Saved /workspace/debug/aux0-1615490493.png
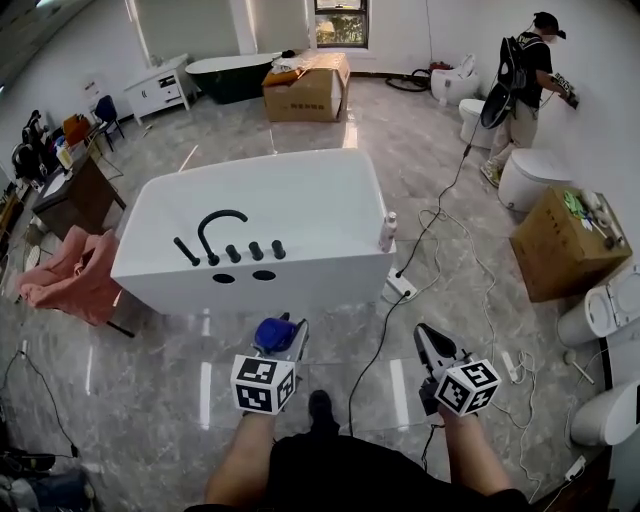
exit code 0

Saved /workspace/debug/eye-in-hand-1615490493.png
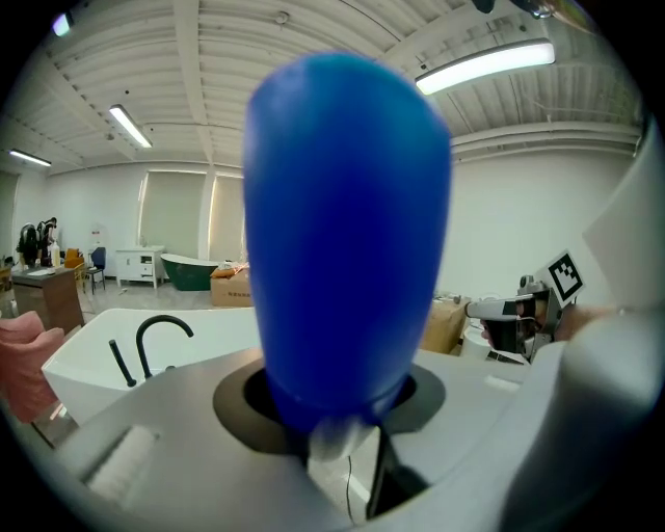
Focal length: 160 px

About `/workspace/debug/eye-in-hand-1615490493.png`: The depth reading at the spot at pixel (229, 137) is 7.1 ft.
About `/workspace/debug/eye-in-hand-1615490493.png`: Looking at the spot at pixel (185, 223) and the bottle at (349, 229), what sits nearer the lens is the bottle at (349, 229).
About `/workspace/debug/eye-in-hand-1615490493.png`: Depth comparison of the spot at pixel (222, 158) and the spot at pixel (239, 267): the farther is the spot at pixel (222, 158).
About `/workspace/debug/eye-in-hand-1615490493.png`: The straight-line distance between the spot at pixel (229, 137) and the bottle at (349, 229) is 12.1 ft.
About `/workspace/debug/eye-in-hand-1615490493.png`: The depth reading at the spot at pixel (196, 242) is 9.8 ft.
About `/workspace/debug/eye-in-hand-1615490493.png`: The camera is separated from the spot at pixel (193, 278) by 8.2 ft.
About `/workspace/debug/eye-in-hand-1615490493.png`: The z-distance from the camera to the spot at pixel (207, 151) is 7.2 ft.
